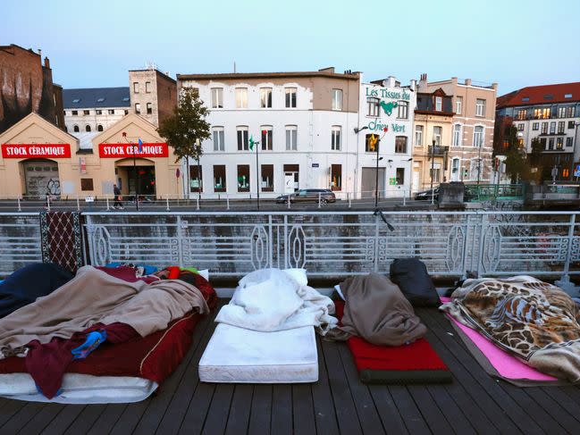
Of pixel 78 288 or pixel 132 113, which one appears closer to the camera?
pixel 78 288

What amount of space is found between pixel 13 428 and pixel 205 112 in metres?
22.7

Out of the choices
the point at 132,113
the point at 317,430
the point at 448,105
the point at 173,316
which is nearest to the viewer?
the point at 317,430

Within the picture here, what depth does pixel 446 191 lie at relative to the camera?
18.5 m

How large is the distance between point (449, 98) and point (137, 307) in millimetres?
34771

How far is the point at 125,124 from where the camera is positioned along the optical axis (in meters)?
24.9

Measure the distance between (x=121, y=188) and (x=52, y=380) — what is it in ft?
84.7

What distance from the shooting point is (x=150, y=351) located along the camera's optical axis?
9.83ft

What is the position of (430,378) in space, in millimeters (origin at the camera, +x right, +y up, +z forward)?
(1236, -1412, 2890)

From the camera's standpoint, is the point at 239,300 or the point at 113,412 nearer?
the point at 113,412

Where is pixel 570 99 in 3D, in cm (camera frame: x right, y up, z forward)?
(4522, 1901, 5222)

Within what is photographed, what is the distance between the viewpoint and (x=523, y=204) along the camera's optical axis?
20017 millimetres

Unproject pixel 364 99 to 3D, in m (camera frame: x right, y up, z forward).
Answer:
(6.13, 9.70, 27.19)

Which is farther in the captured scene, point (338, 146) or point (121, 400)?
point (338, 146)

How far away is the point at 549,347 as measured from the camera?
309 cm

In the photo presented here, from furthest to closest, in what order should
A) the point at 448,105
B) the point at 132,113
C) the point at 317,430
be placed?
1. the point at 448,105
2. the point at 132,113
3. the point at 317,430

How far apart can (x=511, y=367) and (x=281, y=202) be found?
19961mm

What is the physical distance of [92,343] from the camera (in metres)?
3.01

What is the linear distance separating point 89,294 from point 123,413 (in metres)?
1.72

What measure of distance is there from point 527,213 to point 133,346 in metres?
5.57

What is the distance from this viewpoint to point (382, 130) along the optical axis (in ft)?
92.2

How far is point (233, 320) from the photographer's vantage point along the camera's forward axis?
12.1 feet

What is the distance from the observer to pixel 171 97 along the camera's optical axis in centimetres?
3788
